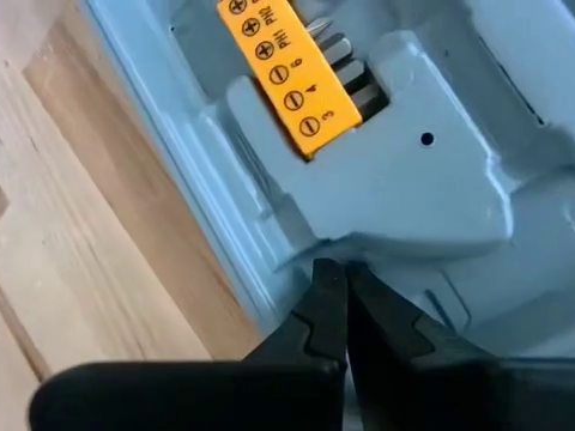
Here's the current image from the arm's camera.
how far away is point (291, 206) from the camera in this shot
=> That's 10.3 cm.
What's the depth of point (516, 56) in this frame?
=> About 7.7 cm from the camera.
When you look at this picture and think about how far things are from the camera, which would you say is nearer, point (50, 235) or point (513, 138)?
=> Looks like point (513, 138).
